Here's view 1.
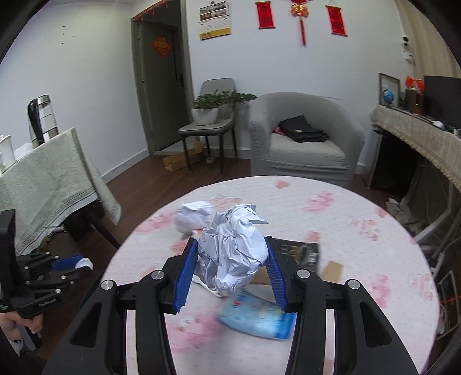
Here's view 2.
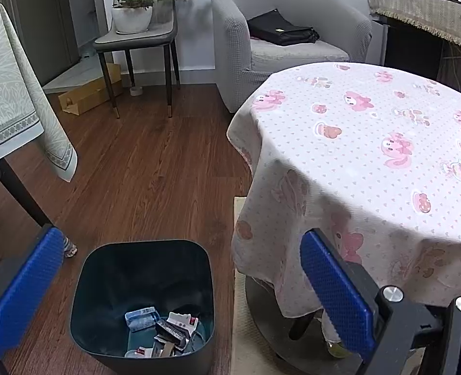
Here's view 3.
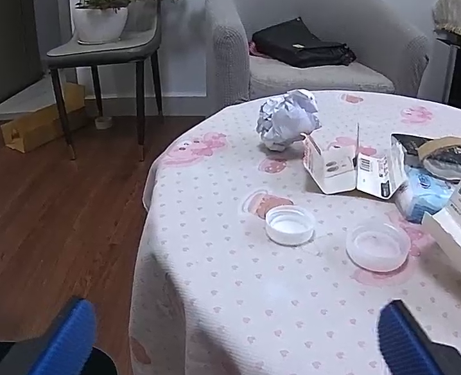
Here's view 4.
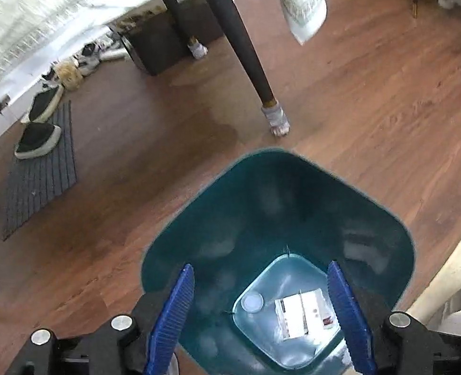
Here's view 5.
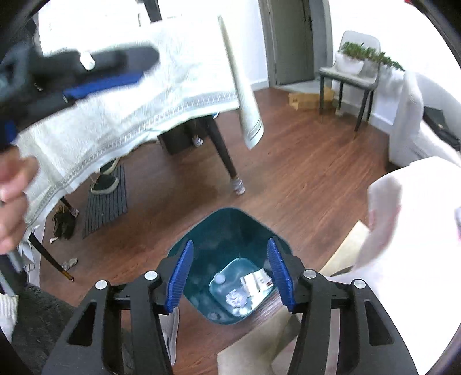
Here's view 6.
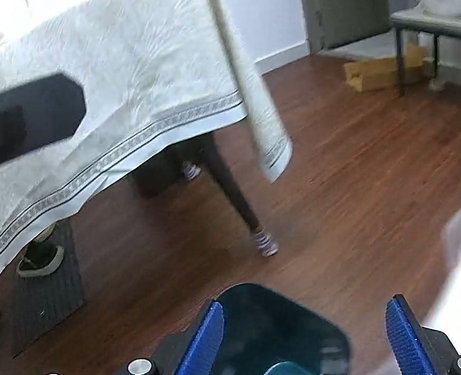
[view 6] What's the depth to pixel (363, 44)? Approx. 213.6 cm.
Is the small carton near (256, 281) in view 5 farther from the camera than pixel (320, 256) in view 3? Yep.
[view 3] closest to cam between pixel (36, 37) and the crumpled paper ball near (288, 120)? The crumpled paper ball near (288, 120).
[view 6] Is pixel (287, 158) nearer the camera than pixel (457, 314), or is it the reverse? Pixel (457, 314).
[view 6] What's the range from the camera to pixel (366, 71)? Approx. 151.7 cm.
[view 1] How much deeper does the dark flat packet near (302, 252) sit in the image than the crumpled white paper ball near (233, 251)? Approx. 8.0 cm.
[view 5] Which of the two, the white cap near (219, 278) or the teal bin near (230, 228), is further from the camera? The white cap.
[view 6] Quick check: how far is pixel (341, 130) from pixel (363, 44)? Approx. 133.0 cm.
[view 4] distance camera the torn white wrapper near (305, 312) Approx. 46.4 cm.
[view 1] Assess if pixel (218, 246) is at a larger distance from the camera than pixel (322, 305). Yep.
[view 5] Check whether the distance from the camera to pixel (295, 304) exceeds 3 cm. Yep.
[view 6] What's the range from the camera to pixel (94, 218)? Approx. 130.6 cm.
